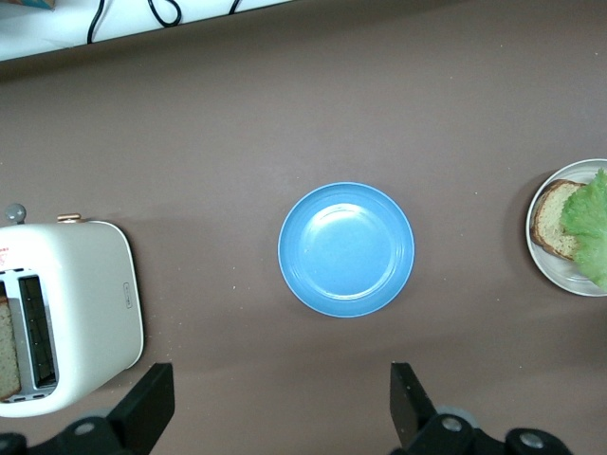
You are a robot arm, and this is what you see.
(1) Sliding the white toaster straight sideways out of the frame, which way is the longer trip, left or right?
A: right
B: left
Solution: A: right
(2) From the camera's point of view, which way should the gripper move to reach the white toaster, right or left?
A: left
B: right
Solution: A: left
